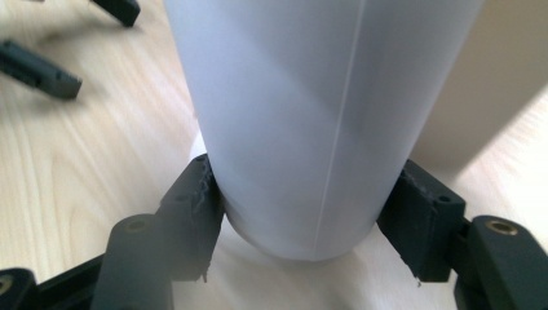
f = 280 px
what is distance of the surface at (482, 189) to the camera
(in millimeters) 143
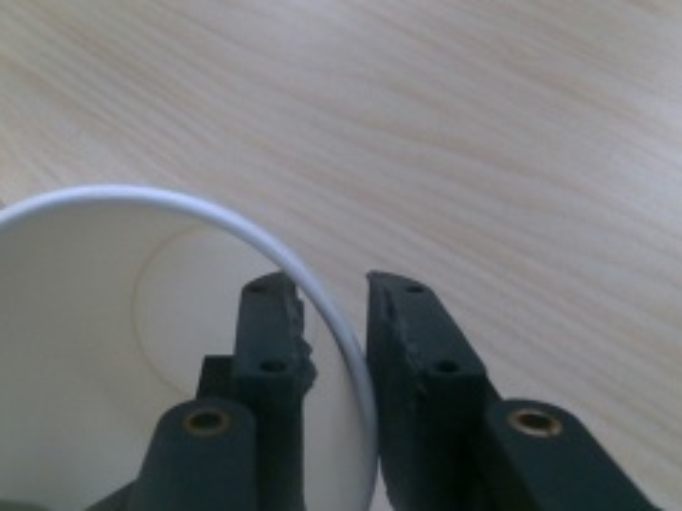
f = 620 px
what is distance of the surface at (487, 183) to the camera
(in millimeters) 235
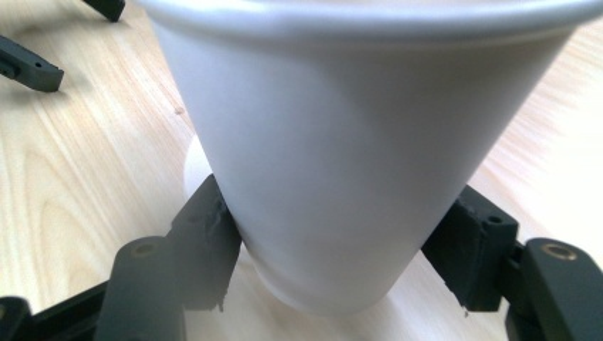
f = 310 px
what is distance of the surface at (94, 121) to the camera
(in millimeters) 185
